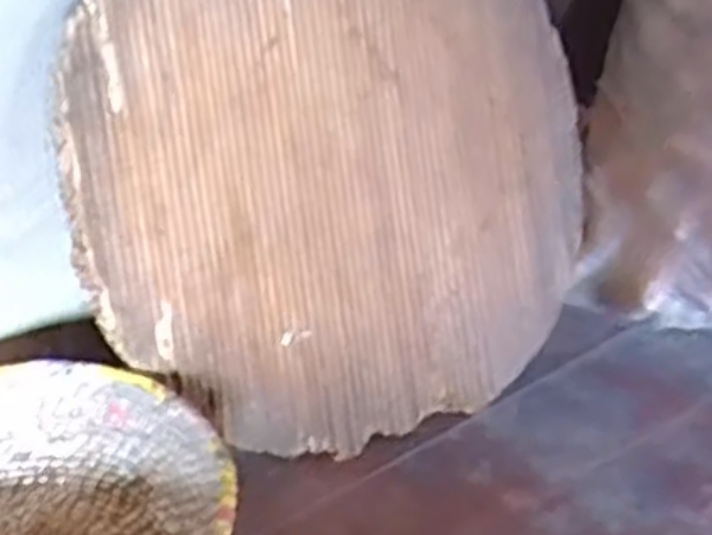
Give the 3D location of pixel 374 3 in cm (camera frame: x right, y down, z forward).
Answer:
(1.2, -19.2, 78.6)

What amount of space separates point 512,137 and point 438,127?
0.076 m

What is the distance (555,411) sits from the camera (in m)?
0.859

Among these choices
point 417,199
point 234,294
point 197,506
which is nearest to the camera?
point 197,506

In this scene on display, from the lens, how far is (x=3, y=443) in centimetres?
70.0

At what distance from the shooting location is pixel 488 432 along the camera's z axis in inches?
32.55

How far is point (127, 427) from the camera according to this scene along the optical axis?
0.697 metres

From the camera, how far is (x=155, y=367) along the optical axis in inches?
27.58

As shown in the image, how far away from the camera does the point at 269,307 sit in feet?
2.453

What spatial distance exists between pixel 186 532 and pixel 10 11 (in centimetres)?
34.3

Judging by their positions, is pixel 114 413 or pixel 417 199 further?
pixel 417 199

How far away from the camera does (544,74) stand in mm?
886

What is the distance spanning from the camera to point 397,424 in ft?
2.643

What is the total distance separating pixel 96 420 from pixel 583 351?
432 millimetres

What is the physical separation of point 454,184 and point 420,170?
0.115 feet

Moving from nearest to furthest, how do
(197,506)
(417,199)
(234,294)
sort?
(197,506) < (234,294) < (417,199)

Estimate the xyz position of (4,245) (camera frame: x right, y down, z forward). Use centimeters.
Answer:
(-24.3, -1.5, 72.7)

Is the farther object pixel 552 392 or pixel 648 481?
pixel 552 392

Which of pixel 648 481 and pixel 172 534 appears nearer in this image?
pixel 172 534

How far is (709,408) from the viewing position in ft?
2.848

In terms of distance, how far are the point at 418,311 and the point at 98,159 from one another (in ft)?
0.921

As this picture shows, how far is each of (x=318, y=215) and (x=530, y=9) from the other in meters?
0.254

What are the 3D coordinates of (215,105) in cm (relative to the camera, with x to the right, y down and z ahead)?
(-9.6, -11.0, 72.4)
